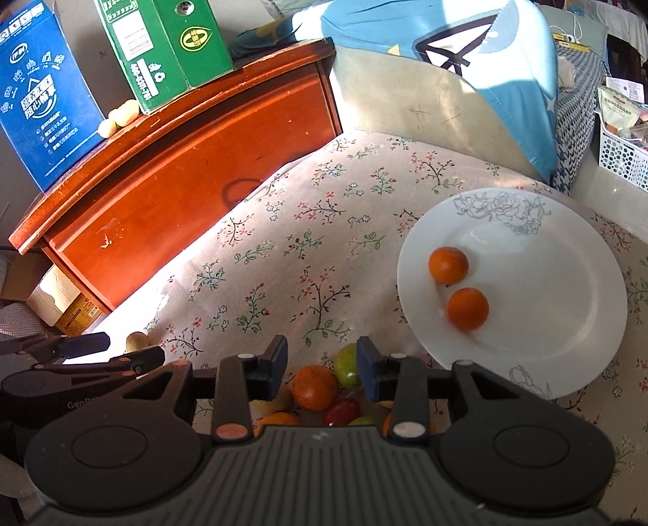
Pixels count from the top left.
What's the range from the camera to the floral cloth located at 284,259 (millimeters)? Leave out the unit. 301
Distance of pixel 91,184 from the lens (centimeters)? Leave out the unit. 24.5
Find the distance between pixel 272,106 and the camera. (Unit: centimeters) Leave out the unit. 35.9
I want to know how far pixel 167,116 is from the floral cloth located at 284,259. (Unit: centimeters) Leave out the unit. 20.7
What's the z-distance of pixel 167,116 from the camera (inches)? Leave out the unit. 10.5
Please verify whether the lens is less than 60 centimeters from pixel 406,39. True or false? True
